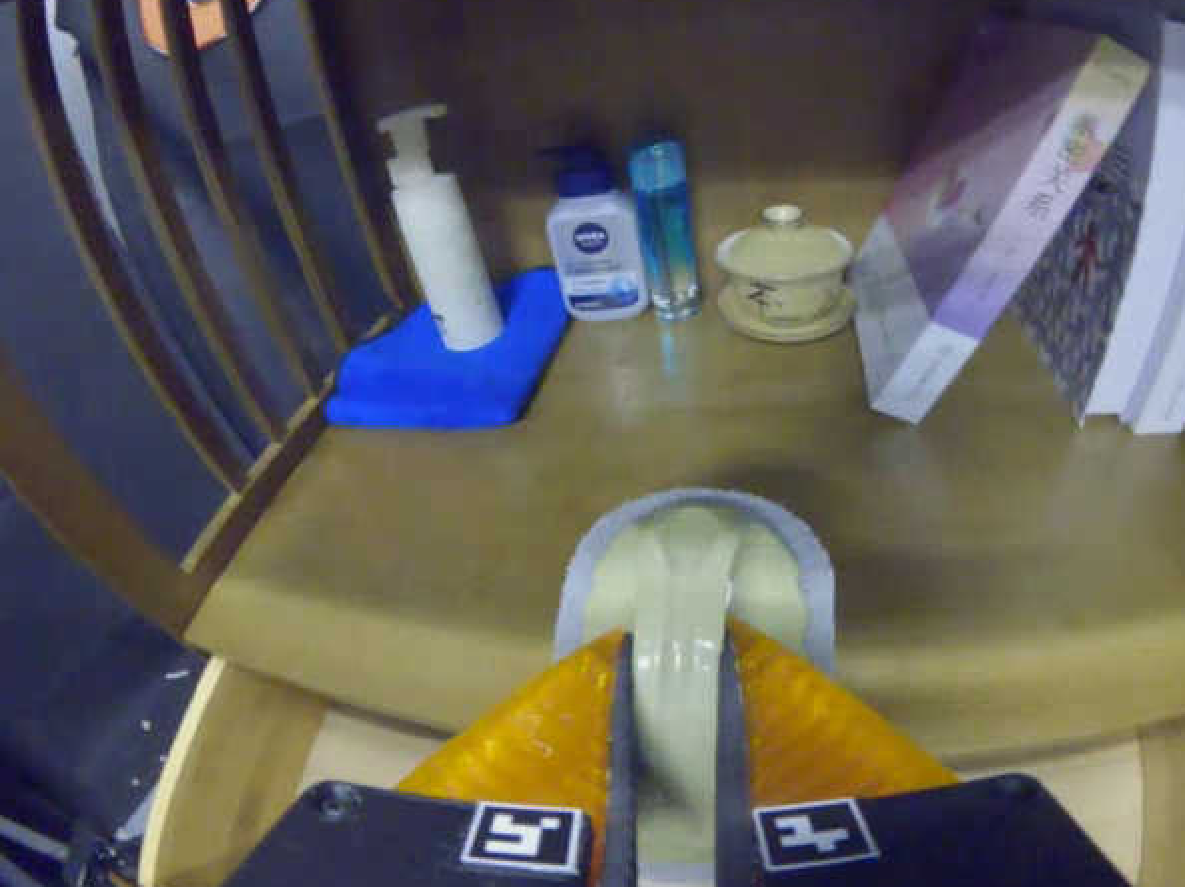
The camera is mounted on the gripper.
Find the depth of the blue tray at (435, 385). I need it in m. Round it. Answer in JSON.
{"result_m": 0.36}
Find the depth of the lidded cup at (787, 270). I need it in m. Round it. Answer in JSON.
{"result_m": 0.36}
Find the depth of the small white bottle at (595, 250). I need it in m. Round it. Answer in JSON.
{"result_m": 0.41}
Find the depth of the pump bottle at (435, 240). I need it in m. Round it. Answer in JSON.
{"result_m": 0.37}
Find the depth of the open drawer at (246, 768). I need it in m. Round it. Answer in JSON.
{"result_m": 0.22}
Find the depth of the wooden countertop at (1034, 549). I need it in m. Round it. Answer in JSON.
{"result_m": 0.24}
